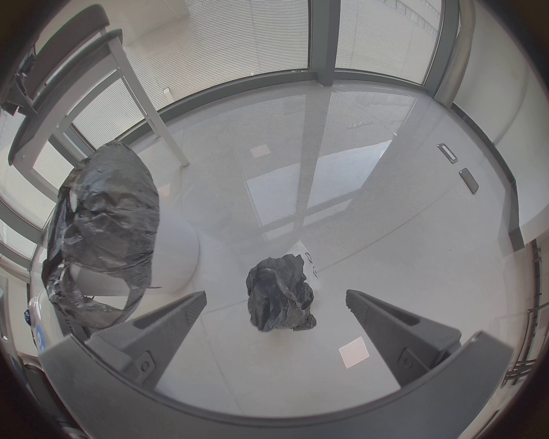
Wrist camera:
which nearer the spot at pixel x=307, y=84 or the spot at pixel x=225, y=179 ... spot at pixel x=225, y=179
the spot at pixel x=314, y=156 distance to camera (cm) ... 39.9
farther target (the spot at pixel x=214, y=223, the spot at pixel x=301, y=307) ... spot at pixel x=214, y=223
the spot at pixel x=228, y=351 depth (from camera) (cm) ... 22.1
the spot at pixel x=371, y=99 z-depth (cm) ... 57.6
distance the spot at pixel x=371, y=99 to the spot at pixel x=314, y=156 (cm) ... 65.2
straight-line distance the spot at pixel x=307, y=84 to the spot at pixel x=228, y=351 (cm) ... 115.6
